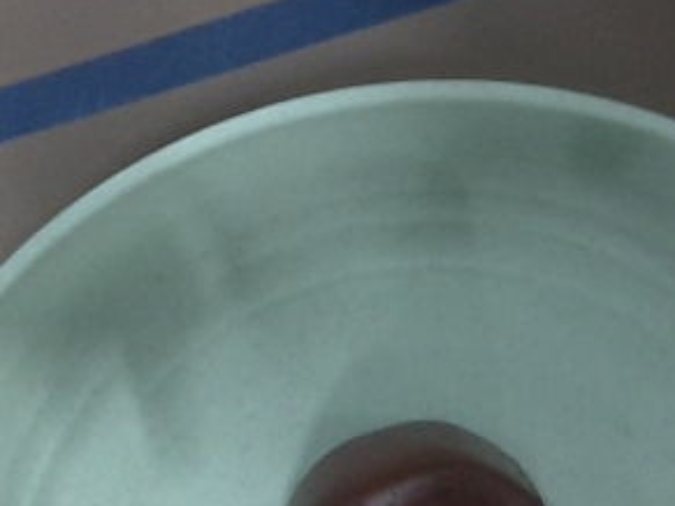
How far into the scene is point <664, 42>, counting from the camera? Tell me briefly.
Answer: It's roughly 18.8 cm from the lens.
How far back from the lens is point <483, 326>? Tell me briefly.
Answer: Around 18.6 cm.
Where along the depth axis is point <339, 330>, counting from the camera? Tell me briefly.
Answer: Somewhere near 18.7 cm.
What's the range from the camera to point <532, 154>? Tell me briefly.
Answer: Close to 17.3 cm.
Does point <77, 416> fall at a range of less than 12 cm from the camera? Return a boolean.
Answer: False
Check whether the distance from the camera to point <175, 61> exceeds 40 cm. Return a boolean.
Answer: False
